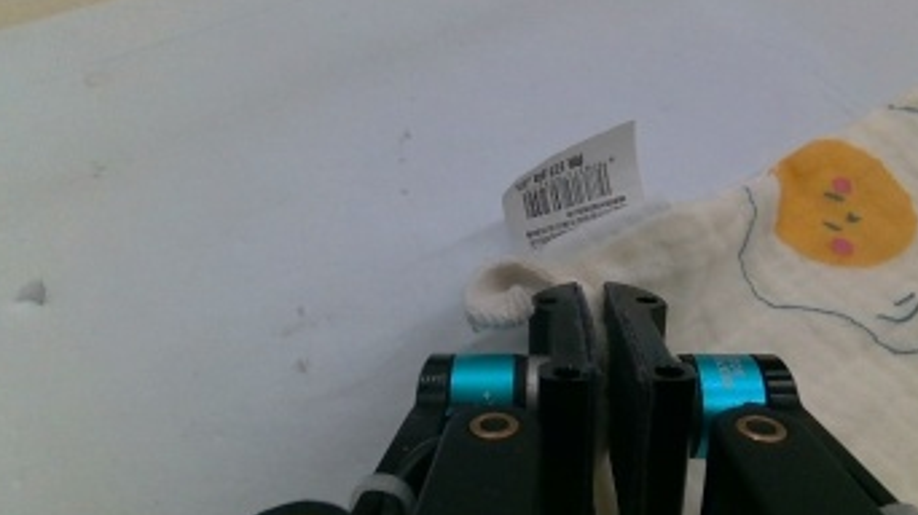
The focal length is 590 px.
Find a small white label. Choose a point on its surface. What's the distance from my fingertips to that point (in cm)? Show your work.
Where the fingertips would meet: pixel (584, 347), depth ≈ 11.4 cm
Small white label: pixel (583, 183), depth ≈ 11.2 cm
Ahead = object depth - fingertip depth = 11.2 - 11.4 = -0.2 cm
Right of the fingertips ≈ 0.0 cm
Down from the fingertips ≈ -3.1 cm
Total distance = sqrt(ahead^2 + right^2 + down^2) = sqrt((-0.2)^2 + 0.0^2 + (-3.1)^2) = 3.1 cm
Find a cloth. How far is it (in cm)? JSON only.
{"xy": [892, 264], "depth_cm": 12.9}
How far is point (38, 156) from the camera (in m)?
0.136
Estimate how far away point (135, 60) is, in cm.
15.3
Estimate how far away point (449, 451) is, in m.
0.064
